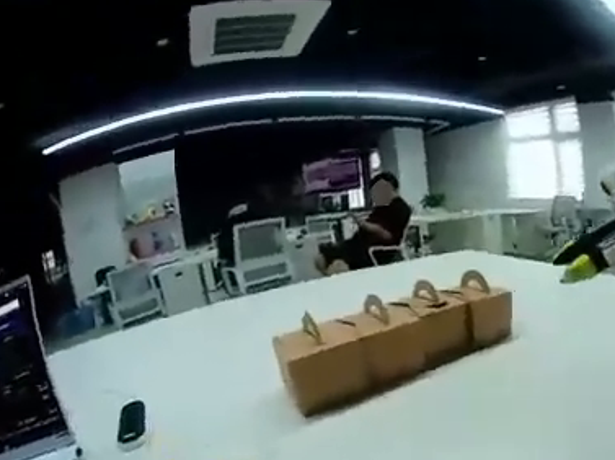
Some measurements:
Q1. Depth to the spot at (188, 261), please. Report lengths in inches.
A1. 125.4 in

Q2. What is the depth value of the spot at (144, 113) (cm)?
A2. 353.8 cm

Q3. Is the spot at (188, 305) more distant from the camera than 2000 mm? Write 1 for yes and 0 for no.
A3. 1

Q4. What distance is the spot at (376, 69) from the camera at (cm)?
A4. 366.4 cm

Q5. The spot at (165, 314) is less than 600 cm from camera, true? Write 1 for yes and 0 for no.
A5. 1

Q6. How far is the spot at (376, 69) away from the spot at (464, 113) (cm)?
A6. 244.1 cm

